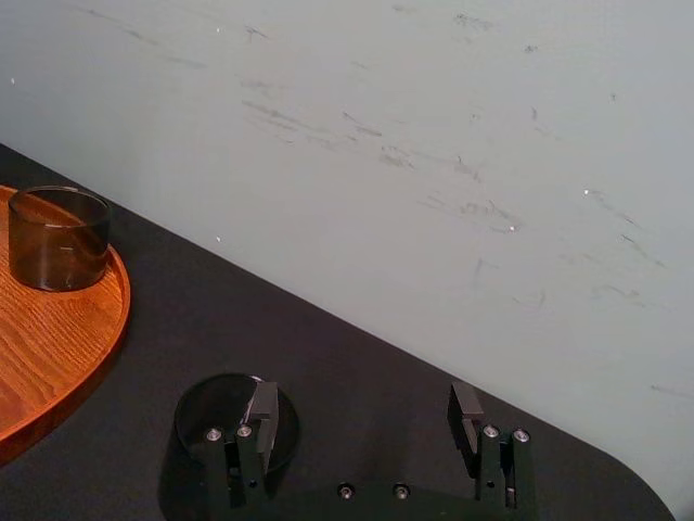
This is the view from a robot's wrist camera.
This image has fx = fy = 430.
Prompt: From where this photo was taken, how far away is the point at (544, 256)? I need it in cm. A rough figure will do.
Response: approximately 37 centimetres

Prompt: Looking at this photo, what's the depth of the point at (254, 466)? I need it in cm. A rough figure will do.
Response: approximately 14 centimetres

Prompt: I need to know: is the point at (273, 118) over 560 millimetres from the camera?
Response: no

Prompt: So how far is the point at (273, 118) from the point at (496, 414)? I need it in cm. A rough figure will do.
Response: approximately 35 centimetres

